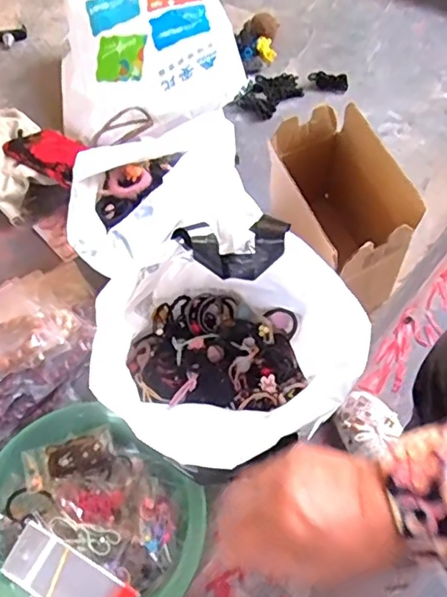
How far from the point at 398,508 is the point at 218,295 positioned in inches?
16.54

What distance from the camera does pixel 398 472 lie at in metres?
0.346

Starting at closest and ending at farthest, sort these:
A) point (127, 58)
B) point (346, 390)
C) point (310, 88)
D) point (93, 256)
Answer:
point (346, 390) → point (93, 256) → point (127, 58) → point (310, 88)

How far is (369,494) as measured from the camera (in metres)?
0.343

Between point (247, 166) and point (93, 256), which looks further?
point (247, 166)

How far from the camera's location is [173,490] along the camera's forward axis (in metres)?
0.596

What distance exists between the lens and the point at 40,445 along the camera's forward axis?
612 mm

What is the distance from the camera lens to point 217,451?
1.755 feet

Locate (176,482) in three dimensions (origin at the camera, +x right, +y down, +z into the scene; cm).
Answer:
(-5.0, 19.5, 59.7)

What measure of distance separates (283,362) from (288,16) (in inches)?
29.79

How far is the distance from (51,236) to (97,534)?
0.454 m

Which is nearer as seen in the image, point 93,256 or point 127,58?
point 93,256

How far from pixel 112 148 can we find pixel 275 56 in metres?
0.444

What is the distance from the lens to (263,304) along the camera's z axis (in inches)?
27.58

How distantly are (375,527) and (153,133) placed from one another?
67.5cm

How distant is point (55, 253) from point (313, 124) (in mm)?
409

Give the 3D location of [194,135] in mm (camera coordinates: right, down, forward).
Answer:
(-41, -224, 775)

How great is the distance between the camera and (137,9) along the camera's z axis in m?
0.900

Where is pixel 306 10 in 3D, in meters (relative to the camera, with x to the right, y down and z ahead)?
(0.162, -0.562, 1.108)

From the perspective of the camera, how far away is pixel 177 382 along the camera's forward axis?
2.224 ft

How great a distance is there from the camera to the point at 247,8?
1.139 meters

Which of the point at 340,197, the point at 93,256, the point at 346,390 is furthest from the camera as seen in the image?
the point at 340,197
